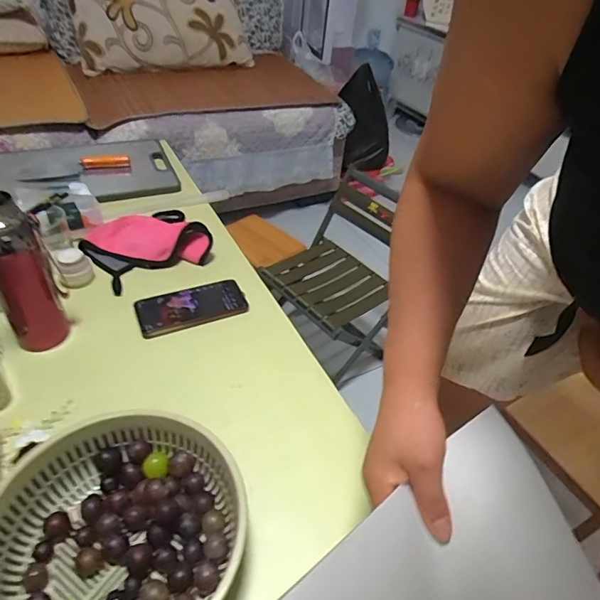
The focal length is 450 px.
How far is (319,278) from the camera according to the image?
1.17 metres

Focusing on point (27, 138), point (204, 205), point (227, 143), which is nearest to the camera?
point (204, 205)

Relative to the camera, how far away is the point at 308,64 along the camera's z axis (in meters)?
2.06

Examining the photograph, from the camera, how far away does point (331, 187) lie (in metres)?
1.91

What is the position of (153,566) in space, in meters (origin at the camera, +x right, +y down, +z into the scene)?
(-0.138, 0.252, 0.420)

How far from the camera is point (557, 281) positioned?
0.51 metres

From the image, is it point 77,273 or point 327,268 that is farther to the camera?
point 327,268

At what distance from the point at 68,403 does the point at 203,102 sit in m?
1.67

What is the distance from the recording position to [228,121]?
1.49m

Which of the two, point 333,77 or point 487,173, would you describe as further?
point 333,77

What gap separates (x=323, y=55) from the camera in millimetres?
2013

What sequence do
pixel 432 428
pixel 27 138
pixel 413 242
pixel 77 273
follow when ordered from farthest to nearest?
pixel 27 138 → pixel 77 273 → pixel 413 242 → pixel 432 428

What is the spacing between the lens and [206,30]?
1778 millimetres

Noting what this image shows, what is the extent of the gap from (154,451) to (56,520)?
0.11 m

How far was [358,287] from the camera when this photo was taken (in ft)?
3.75

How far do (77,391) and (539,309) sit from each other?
1.935 feet

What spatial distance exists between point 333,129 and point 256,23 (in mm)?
769

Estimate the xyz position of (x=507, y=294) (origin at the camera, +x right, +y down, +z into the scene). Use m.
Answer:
(0.258, -0.007, 0.555)

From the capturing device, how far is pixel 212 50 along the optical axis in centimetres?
182.2

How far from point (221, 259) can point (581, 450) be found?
749mm

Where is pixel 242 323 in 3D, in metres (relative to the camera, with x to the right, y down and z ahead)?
(-0.091, 0.036, 0.703)

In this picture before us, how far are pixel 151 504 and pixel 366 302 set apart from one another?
29.57 inches

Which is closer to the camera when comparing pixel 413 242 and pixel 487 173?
pixel 487 173
